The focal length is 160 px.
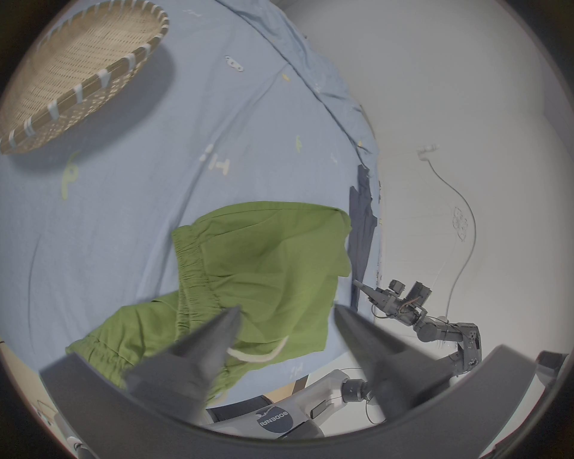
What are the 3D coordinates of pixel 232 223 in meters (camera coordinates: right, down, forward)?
(-0.075, -0.009, 0.206)

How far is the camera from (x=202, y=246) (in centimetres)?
17.5

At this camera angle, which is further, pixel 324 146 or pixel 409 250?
pixel 409 250

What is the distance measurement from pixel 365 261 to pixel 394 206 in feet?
2.051

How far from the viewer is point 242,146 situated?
0.770 ft

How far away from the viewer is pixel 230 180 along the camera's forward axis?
0.217 metres

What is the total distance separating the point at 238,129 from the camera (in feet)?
0.748

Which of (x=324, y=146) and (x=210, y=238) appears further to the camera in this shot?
(x=324, y=146)

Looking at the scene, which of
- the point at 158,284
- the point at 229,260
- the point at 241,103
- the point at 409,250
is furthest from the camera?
the point at 409,250

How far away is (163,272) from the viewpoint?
146 millimetres

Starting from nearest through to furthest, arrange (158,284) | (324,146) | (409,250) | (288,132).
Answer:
(158,284) < (288,132) < (324,146) < (409,250)

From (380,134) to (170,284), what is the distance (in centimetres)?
202.9

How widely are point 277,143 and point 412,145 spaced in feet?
4.935

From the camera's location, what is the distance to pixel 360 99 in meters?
1.164

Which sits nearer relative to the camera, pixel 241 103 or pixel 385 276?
pixel 241 103

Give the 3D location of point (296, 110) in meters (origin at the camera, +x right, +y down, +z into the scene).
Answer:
(0.026, -0.326, 0.359)

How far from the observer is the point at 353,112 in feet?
1.984

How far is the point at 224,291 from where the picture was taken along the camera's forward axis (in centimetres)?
16.7

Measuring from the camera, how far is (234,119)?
0.728 ft

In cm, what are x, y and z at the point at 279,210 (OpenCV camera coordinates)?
(-1.5, -3.6, 28.1)

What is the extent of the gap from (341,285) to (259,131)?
0.479 m

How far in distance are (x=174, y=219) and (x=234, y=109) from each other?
21.2 cm

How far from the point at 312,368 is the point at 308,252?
1.223 feet
